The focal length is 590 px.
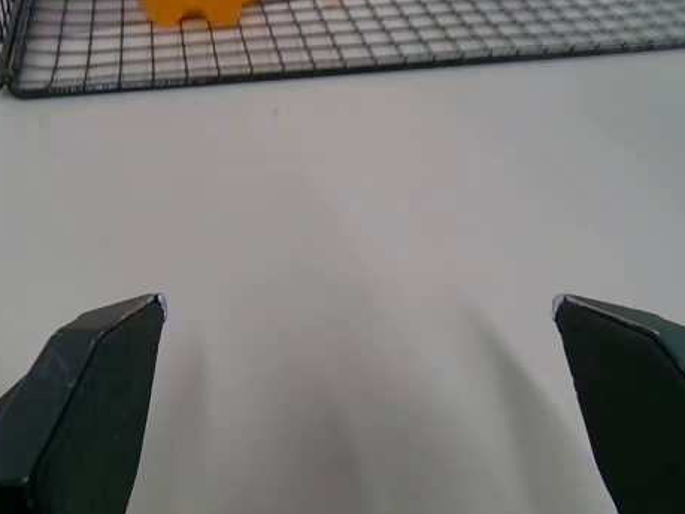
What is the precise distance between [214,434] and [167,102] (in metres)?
0.14

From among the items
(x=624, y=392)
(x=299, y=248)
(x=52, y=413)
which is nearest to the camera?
(x=52, y=413)

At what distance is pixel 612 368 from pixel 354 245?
9.5 centimetres

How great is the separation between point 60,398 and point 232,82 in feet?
0.64

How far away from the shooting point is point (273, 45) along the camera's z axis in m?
0.26

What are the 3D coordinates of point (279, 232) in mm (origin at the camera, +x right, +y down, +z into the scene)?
(-19, -7, 176)

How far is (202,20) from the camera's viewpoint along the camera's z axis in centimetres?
27.1

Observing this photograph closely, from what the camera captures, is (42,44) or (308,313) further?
(42,44)

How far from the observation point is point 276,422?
0.13 m

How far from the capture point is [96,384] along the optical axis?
0.232 feet

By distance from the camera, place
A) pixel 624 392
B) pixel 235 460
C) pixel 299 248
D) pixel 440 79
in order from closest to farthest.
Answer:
pixel 624 392 < pixel 235 460 < pixel 299 248 < pixel 440 79

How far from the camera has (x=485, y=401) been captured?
5.49 inches

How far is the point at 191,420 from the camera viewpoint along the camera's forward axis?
0.13 m

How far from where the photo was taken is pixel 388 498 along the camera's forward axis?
12.1 cm

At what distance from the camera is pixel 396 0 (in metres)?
0.30

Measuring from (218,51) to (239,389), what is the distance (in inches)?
6.69

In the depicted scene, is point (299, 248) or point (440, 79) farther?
point (440, 79)

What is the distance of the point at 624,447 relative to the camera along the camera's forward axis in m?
0.08

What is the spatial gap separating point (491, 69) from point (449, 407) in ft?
0.55

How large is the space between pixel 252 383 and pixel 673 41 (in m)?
0.25

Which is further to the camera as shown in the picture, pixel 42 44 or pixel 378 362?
pixel 42 44

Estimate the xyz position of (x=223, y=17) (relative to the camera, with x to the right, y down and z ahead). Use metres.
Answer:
(-0.053, -0.107, 0.264)

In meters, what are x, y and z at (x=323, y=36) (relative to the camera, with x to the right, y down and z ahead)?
(-0.009, -0.099, 0.269)
